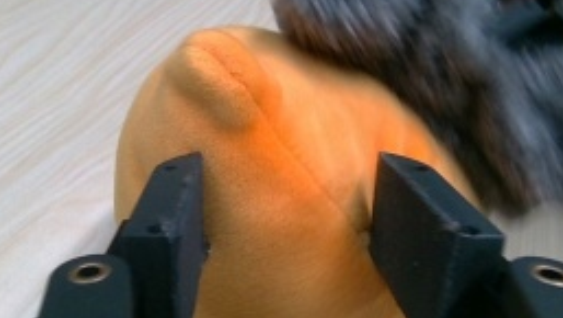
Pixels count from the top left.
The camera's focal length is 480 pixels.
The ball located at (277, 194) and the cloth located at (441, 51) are 0.066 m apart.
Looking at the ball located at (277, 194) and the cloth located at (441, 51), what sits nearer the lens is the ball.
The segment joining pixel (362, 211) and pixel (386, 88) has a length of 0.045 m.
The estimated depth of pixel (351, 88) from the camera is 0.111 m.
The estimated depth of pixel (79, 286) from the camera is 0.060 m.
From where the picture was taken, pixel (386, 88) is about 0.128 m away.
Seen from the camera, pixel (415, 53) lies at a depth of 0.127 m.
